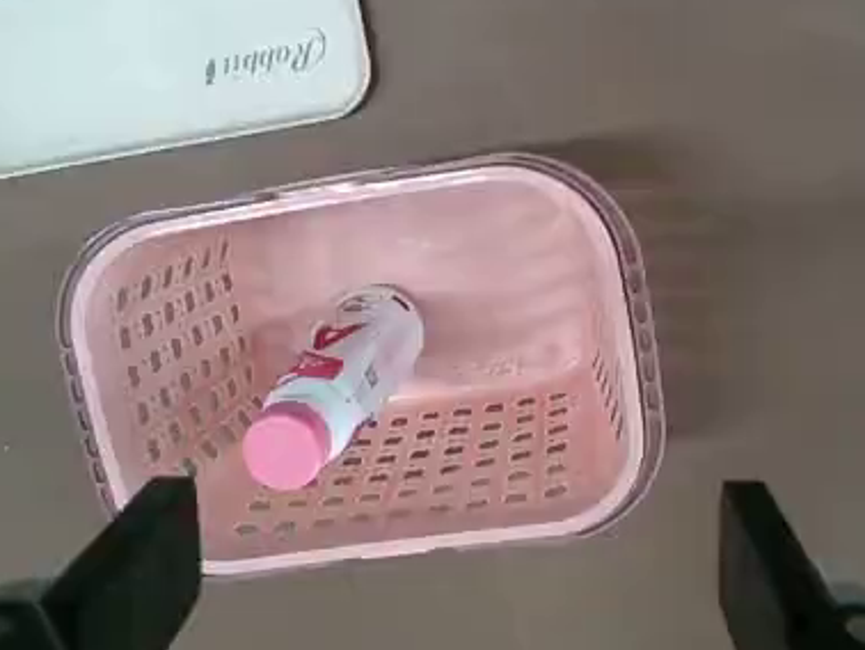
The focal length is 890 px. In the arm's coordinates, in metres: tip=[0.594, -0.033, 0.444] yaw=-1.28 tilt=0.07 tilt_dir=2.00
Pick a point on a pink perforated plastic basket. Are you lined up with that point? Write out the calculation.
Pink perforated plastic basket: pixel (612, 305)
Going straight down, the gripper lands at: (555, 190)
Offset right in the picture ≈ 0.033 m
Offset up in the picture ≈ -0.035 m
Picture right, in the arm's axes = (cos(yaw), sin(yaw)) = (cos(-1.28), sin(-1.28)) = (0.287, -0.958)
Picture up, in the arm's axes = (-sin(yaw), cos(yaw)) = (0.958, 0.287)
Move = offset right * picture right + offset up * picture up = 0.033 * (0.287, -0.958) + (-0.035) * (0.958, 0.287) = (-0.024, -0.042) m
Target = tip + move = (0.594, -0.033) + (-0.024, -0.042) = (0.570, -0.075) m
Distance to move = sqrt((-0.024)^2 + (-0.042)^2) = 0.048 m
Lined up (within 0.02 m)? 0.048 >= 0.02, so no
